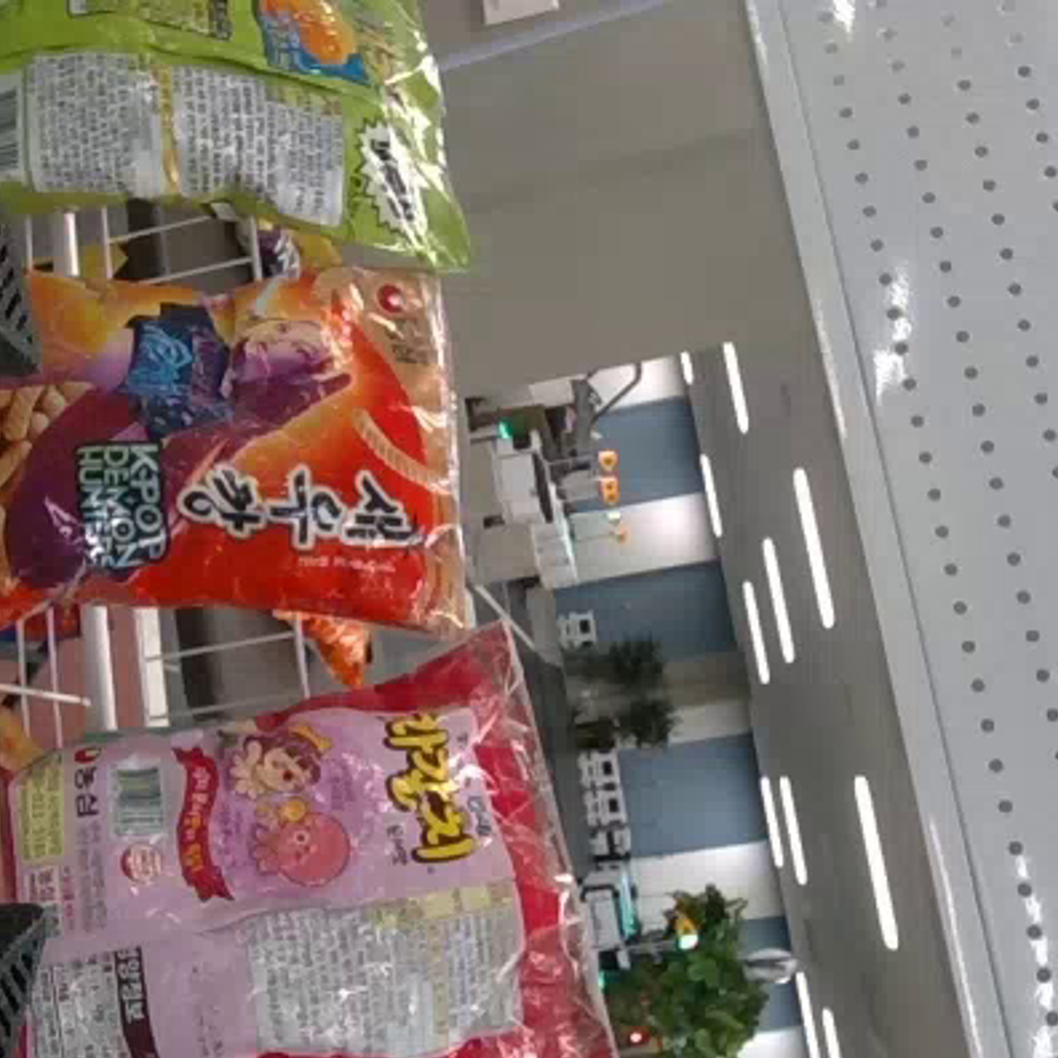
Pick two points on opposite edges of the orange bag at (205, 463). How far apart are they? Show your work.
Actual span ≈ 12.5 cm
Endpoints: (201, 298), (210, 603)
Span in the image = sqrt((210 - 201)^2 + (603 - 298)^2) = 305 px
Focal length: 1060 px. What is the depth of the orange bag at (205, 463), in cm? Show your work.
Distance from the camera = focal length * actual span / span in the image = 1060 * 12.5 / 305 = 43.4 cm
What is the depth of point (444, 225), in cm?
48.0
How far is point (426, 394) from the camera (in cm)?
44.4
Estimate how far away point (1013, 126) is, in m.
0.439
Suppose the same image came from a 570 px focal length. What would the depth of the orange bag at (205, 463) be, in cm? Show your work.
Distance from the camera = focal length * actual span / span in the image = 570 * 12.5 / 305 = 23.4 cm
